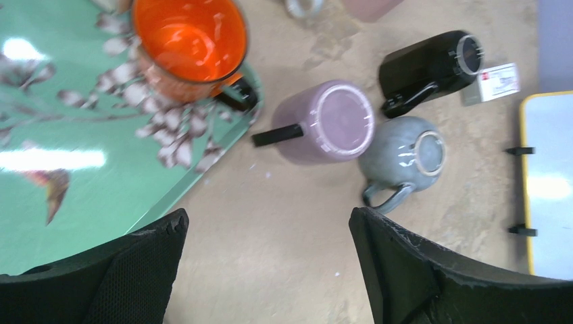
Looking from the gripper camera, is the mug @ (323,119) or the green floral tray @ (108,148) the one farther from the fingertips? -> green floral tray
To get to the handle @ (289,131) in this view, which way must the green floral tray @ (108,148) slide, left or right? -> right
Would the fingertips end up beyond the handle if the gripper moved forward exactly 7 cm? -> No.
